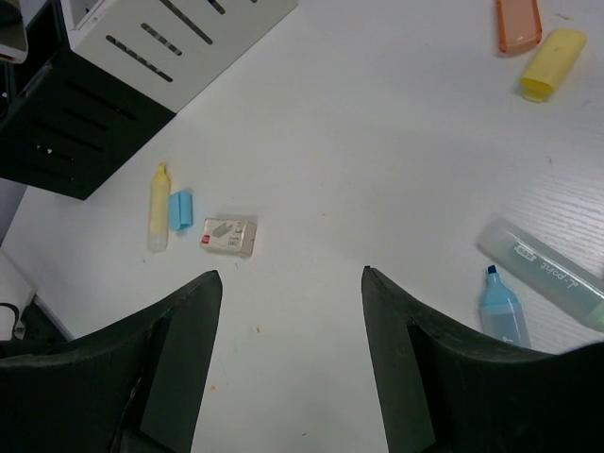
width (the small staple box) (cm): 3.1
depth to the blue marker seen at (500, 312) (cm): 23.0
true distance the blue block seen at (180, 208) to the yellow marker seen at (159, 208) (cm): 3.6
